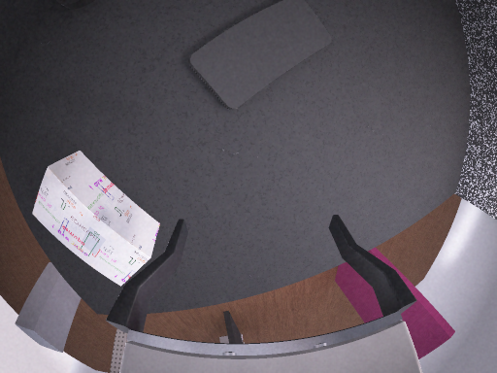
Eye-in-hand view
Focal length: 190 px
closer to gripper tips (the point at (372, 84), the box at (95, 218))	the box at (95, 218)
fingers to the point at (334, 121) forward along the tool axis	139 mm
the point at (204, 249) approach-axis distance ahead of gripper	78 mm
the point at (334, 121) lateral offset from the fingertips	right 106 mm
